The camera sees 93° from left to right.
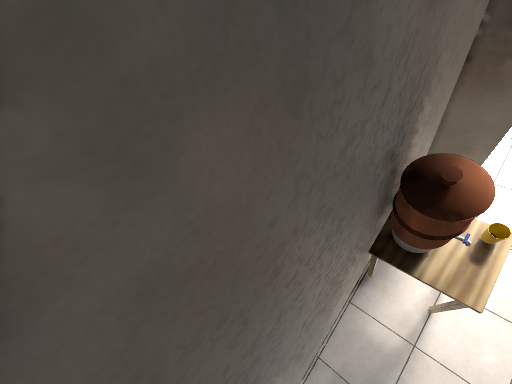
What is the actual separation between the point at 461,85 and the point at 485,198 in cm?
91.1

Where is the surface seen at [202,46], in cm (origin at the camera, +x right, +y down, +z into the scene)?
(-3.1, -8.5, 14.3)

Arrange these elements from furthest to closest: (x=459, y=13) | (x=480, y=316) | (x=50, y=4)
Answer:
1. (x=480, y=316)
2. (x=459, y=13)
3. (x=50, y=4)

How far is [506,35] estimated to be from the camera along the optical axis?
103.1 cm

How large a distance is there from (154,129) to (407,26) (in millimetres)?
450

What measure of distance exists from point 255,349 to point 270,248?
11.23 inches

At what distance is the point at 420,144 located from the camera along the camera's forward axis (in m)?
1.233

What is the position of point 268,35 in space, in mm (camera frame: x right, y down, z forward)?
(9, -114, 178)

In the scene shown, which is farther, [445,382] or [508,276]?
[508,276]

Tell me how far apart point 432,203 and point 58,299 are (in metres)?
0.922

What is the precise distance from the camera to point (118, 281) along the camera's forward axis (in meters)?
0.167

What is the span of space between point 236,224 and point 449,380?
2036 millimetres

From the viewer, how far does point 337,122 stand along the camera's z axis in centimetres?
33.6

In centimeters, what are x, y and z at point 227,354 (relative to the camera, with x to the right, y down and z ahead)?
(-4.5, 25.6, 38.4)

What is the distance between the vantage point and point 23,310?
0.128m

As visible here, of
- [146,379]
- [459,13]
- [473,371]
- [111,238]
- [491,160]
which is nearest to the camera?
[111,238]

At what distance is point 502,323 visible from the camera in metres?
1.508

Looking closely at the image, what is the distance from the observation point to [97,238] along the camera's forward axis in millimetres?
143

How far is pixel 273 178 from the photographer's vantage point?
26.7 centimetres

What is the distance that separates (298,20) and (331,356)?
2072 millimetres

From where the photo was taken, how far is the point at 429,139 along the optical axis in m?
1.497

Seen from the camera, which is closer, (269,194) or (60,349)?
(60,349)
